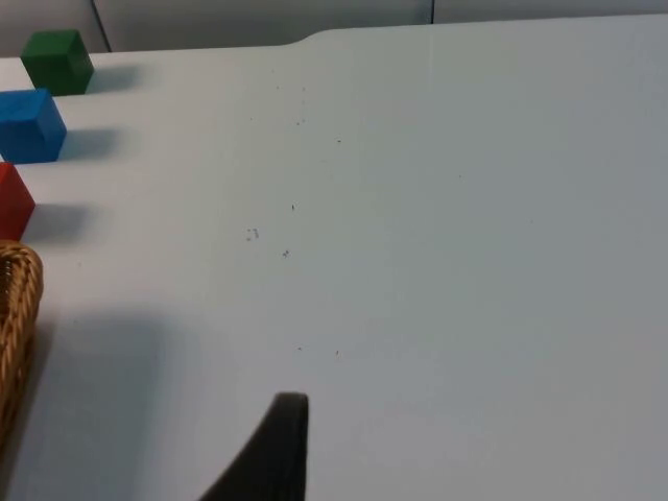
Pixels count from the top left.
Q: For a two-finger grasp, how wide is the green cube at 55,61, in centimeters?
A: 7.1 centimeters
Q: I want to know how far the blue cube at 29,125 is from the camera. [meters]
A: 0.588 meters
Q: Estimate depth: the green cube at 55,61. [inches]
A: 26.0 inches
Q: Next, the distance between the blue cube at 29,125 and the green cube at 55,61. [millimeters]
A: 111 millimeters
